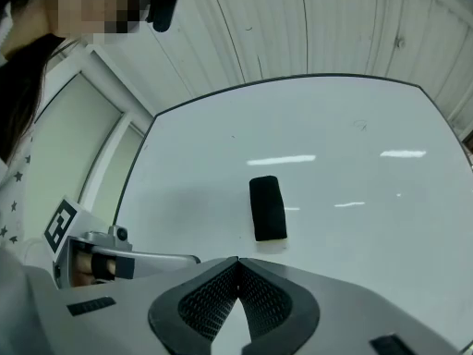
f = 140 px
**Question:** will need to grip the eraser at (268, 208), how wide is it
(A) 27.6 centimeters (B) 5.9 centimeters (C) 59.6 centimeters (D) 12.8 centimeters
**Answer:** B

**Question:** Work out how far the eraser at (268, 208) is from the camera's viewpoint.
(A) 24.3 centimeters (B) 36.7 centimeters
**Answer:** A

